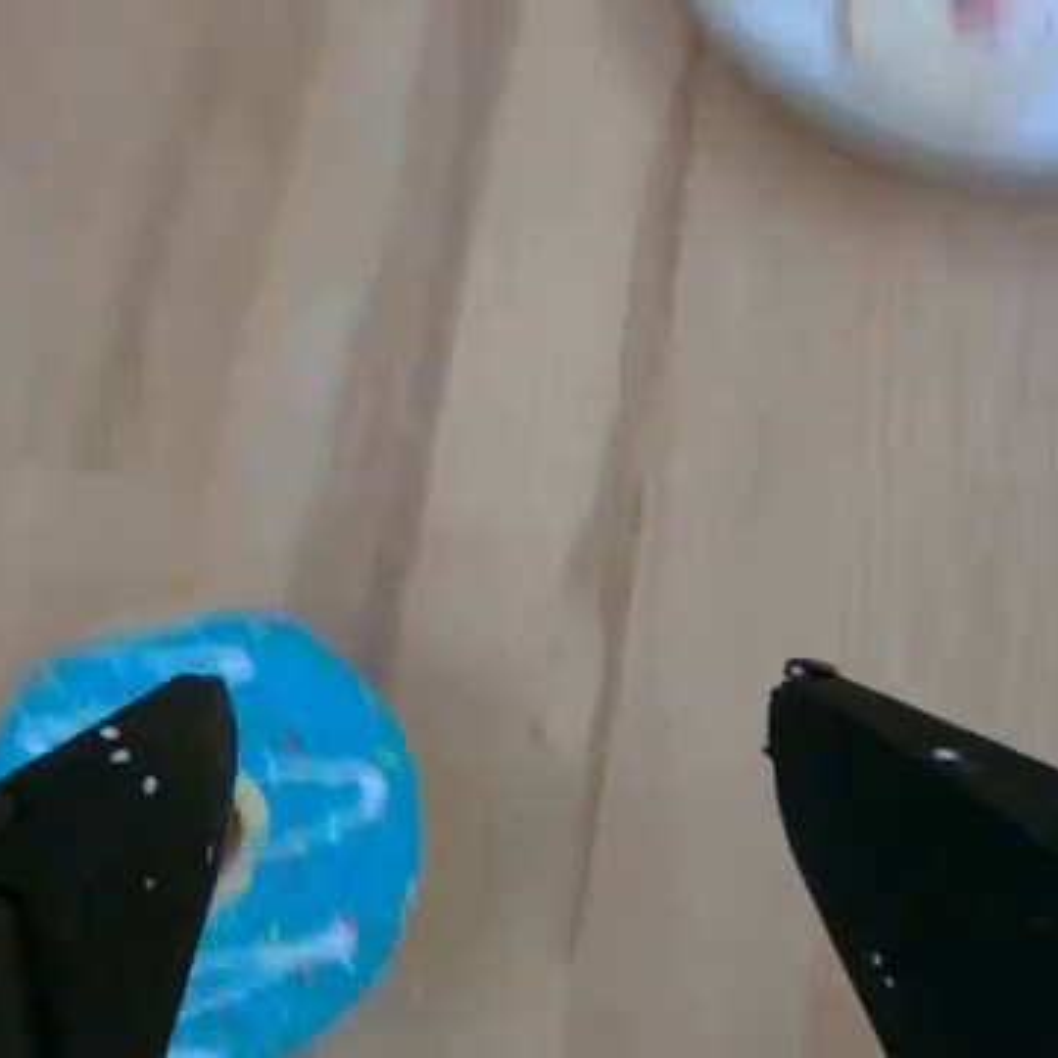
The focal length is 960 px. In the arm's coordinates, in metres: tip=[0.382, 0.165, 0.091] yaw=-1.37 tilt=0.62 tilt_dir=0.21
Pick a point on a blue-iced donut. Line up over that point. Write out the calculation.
Blue-iced donut: at (304, 927)
Going straight down, the gripper lands at: (465, 738)
Error right in the image ~ -0.029 m
Error up in the image ~ -0.033 m
Image right, in the arm's axes = (cos(yaw), sin(yaw)) = (cos(-1.37), sin(-1.37)) = (0.199, -0.980)
Image up, in the arm's axes = (-sin(yaw), cos(yaw)) = (0.980, 0.199)
Move = error right * image right + error up * image up = -0.029 * (0.199, -0.980) + (-0.033) * (0.980, 0.199) = (-0.038, 0.022) m
Target = tip + move = (0.382, 0.165) + (-0.038, 0.022) = (0.344, 0.187) m
Distance to move = sqrt((-0.038)**2 + 0.022**2) = 0.044 m
Lined up already (within 0.02 m)? 0.044 >= 0.02, so no
